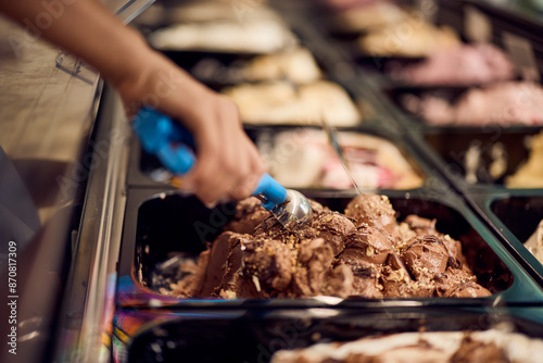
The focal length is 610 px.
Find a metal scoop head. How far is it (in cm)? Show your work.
Position in the image: (293, 211)
Edge pixels: (282, 225), (304, 197)
Size in the image = √((304 − 282)² + (225 − 197)²) = 36 px
True size ≈ 3.9 cm
Depth = focal length × true size / size in the image = 610 × 3.9 / 36 = 66.1 cm
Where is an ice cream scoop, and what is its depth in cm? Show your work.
Position in the image: (185, 158)
Edge pixels: (135, 123), (311, 218)
Size in the image = √((311 − 135)² + (218 − 123)²) = 200 px
True size ≈ 16.6 cm
Depth = focal length × true size / size in the image = 610 × 16.6 / 200 = 50.6 cm
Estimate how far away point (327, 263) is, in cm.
64.0
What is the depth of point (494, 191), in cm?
85.9
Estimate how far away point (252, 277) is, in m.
0.643
